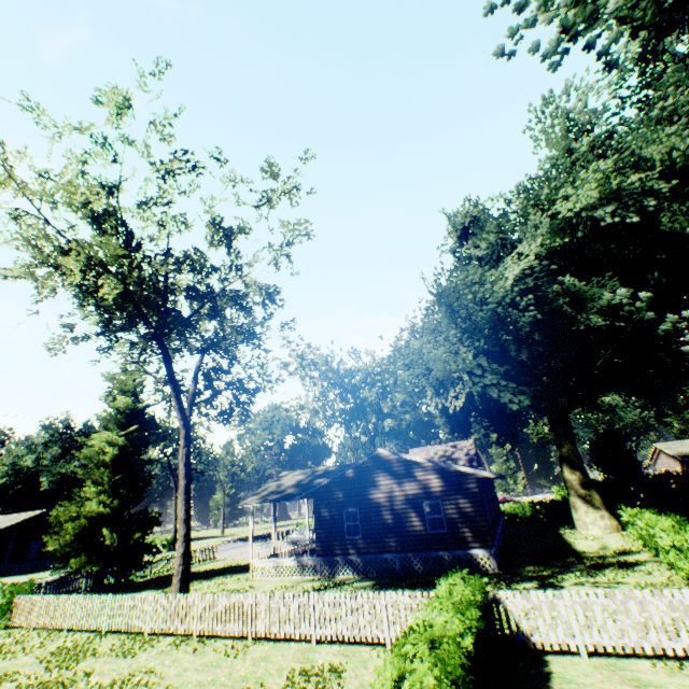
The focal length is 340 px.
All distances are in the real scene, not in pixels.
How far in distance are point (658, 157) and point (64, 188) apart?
3159 centimetres

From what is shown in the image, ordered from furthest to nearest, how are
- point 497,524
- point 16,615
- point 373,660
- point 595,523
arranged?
point 497,524, point 595,523, point 16,615, point 373,660

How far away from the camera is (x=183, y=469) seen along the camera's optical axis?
17.2m

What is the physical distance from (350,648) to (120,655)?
803cm

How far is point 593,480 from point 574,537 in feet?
63.4

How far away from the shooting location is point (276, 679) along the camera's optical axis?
899cm

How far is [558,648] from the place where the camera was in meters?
8.61

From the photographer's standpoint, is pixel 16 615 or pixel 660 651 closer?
pixel 660 651

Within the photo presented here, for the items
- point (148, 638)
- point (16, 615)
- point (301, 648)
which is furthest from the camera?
point (16, 615)

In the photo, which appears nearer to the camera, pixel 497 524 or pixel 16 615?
pixel 16 615

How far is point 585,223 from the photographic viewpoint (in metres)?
18.8

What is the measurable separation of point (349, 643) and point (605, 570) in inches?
499

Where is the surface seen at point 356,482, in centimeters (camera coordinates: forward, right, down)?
(2153, 77, 865)

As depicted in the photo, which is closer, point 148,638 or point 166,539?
point 148,638

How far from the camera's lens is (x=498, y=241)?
2161 cm

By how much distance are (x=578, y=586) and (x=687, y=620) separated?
22.9ft

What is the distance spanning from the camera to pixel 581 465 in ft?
79.7

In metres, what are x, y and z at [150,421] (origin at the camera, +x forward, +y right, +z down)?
(27.91, -15.74, 6.24)

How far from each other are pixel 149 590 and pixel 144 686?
1624cm

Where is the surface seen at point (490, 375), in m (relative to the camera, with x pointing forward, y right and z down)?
(24.98, 10.58, 2.23)

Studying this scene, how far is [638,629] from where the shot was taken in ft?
26.8

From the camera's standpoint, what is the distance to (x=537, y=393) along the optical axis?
22062 millimetres

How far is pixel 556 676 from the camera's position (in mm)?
7754
